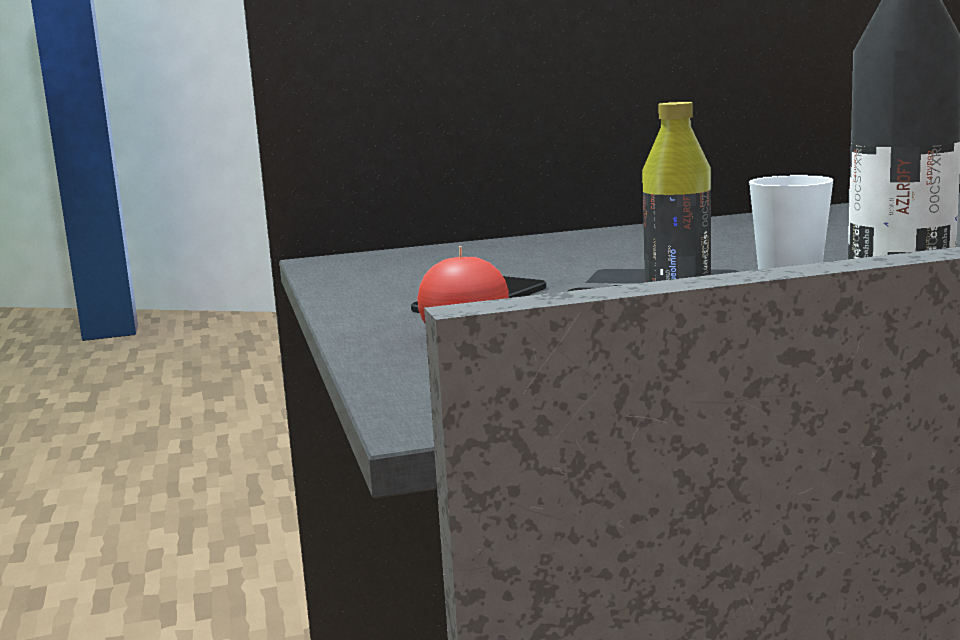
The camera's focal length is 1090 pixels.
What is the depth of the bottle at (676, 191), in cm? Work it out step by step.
Physical size ≈ 6.0 cm
Opposite edges: (643, 192), (710, 191)
Apparent size = √((710 − 643)² + (192 − 191)²) = 67 px
Depth = focal length × physical size ÷ apparent size = 1090 × 6.0 ÷ 67 = 97.6 cm
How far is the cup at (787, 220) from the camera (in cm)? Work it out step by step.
Physical size ≈ 6.7 cm
Opposite edges: (754, 224), (828, 216)
Apparent size = √((828 − 754)² + (224 − 216)²) = 74 px
Depth = focal length × physical size ÷ apparent size = 1090 × 6.7 ÷ 74 = 98.7 cm
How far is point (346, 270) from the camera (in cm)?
133.1
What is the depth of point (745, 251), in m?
1.304
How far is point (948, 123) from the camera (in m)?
0.893
